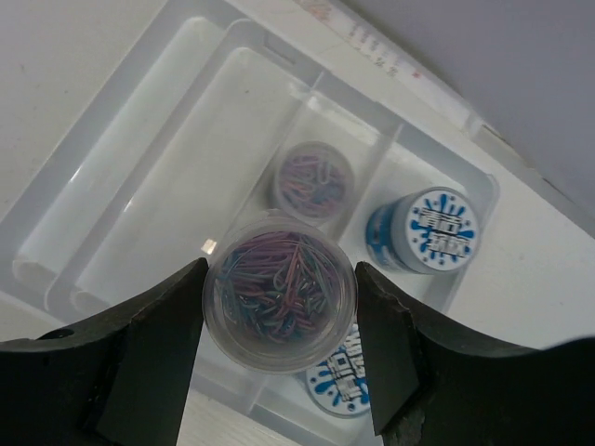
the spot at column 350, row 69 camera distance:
0.34 m.
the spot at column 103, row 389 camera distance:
0.07 m.
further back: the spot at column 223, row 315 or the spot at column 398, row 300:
The spot at column 223, row 315.
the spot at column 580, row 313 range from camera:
0.37 m.
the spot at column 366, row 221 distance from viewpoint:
0.32 m.
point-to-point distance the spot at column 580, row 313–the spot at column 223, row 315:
0.40 m.
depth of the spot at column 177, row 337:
0.11 m.
